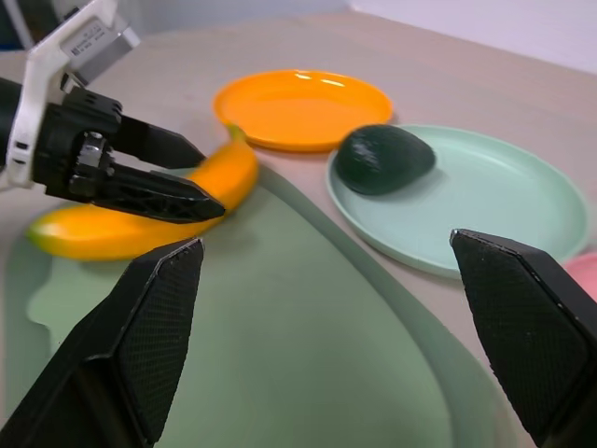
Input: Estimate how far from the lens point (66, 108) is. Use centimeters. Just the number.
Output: 19.4
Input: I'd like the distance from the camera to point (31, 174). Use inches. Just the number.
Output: 7.6
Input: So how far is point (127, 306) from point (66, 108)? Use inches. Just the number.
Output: 6.9
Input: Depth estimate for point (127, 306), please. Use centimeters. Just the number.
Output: 6.4
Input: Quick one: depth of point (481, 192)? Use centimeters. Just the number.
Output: 29.0
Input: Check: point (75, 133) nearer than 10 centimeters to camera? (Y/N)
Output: N.
